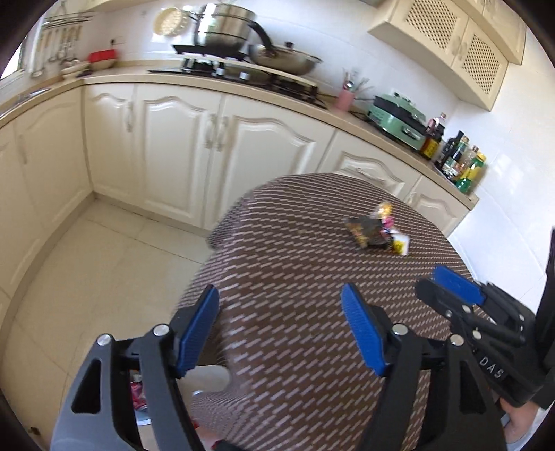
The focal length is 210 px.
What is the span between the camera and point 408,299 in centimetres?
24.7

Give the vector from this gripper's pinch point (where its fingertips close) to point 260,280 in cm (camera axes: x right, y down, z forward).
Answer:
(-1.9, 1.2, 7.4)

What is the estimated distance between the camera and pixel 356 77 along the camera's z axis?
3.021 ft

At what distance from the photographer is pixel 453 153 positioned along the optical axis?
30.17 inches

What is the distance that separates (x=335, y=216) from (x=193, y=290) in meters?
0.234

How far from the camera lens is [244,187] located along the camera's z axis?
0.869m

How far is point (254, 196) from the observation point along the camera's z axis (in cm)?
31.4

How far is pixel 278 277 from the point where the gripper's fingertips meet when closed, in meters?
0.084

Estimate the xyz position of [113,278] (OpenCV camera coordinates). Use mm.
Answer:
(-770, 216, 756)

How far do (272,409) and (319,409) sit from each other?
1.52 inches

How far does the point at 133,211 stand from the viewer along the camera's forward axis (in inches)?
41.38

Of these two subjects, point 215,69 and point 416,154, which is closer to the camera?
point 215,69

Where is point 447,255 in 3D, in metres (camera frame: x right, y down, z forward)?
(0.396, 0.055, 0.388)

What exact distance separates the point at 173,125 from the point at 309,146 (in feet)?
1.772

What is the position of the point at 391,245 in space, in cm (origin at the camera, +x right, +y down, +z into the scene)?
(18.1, 2.1, 31.2)

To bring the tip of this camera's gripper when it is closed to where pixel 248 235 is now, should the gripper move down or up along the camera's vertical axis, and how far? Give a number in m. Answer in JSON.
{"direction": "up", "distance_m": 0.031}

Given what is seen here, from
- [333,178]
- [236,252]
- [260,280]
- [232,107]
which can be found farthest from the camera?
[232,107]

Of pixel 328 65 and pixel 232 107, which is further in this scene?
pixel 328 65

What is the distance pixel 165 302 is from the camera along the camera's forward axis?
2.603 ft

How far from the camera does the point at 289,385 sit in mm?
137

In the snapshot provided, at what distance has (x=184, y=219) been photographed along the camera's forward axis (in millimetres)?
1019

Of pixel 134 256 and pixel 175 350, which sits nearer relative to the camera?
pixel 175 350

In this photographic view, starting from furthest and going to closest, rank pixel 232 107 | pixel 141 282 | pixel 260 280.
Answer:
pixel 141 282
pixel 232 107
pixel 260 280

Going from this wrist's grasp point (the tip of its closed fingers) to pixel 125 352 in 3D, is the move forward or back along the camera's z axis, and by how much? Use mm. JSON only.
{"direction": "back", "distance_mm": 72}

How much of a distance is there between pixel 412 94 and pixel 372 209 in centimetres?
113.3

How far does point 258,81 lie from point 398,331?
3.227 feet

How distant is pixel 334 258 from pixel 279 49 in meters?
0.814
